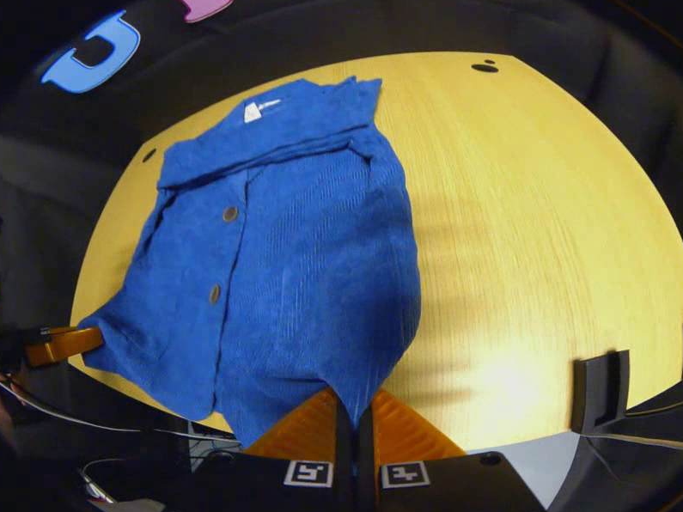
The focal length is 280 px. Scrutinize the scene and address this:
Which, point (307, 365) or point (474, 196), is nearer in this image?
point (307, 365)

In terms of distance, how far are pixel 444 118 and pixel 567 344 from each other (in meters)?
0.332

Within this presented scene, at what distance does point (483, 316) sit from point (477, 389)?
2.56 inches

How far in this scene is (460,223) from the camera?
231 millimetres

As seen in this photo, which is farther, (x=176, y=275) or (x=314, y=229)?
(x=176, y=275)

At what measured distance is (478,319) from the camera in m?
0.189

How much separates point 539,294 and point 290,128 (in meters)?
0.377

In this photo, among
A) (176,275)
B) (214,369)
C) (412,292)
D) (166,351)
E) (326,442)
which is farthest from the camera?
(176,275)

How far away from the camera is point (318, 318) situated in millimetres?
203

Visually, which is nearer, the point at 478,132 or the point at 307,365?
the point at 307,365

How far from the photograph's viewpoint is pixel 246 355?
0.212m

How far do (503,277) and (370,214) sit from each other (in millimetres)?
129

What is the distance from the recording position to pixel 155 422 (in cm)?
65.2

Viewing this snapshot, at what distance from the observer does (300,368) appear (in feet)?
0.617

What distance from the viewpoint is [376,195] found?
0.251 metres

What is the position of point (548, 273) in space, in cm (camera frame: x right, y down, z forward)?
(17.5, 1.2, 18.5)

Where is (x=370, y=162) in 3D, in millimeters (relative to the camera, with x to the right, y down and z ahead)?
(31, -115, 281)

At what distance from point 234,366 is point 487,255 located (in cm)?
24.6

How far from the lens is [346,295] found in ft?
0.641

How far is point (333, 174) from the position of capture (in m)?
0.294

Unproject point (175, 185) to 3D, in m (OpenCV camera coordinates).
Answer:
(-0.259, -0.131, 0.363)

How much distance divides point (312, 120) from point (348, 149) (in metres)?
0.094

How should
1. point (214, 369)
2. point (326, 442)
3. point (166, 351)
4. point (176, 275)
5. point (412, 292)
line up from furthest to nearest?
point (176, 275) > point (166, 351) > point (214, 369) > point (412, 292) > point (326, 442)
